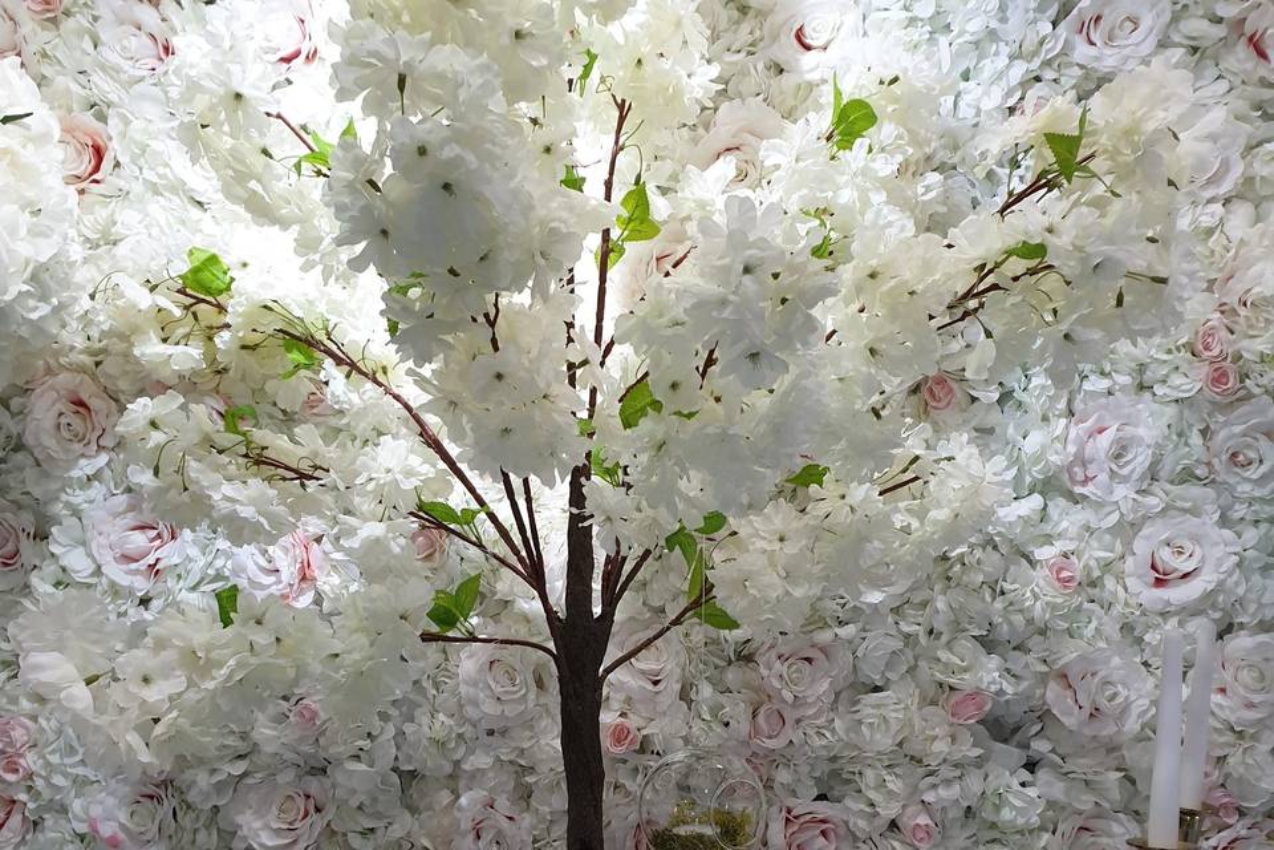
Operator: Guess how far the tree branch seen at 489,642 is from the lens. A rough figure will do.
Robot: Roughly 57 inches from the viewpoint.
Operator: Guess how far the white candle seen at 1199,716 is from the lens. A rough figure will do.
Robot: Roughly 57 inches from the viewpoint.
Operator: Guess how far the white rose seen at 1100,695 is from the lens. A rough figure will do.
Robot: Roughly 62 inches from the viewpoint.
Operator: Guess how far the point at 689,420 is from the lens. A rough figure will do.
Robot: Roughly 49 inches from the viewpoint.
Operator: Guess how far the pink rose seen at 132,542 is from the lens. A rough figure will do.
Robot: Roughly 64 inches from the viewpoint.
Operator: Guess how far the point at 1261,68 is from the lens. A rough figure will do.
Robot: Roughly 62 inches from the viewpoint.
